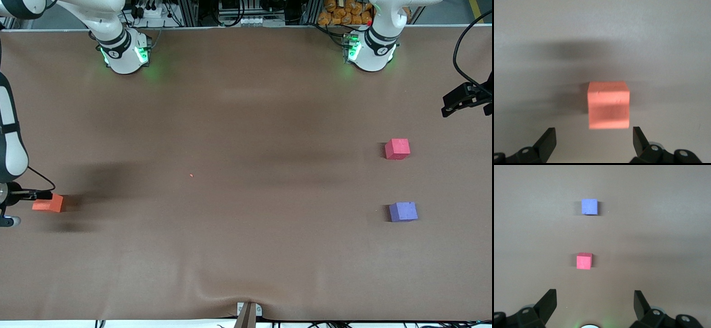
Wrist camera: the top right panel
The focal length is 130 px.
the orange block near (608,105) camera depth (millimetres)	198
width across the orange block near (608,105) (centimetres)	6.3
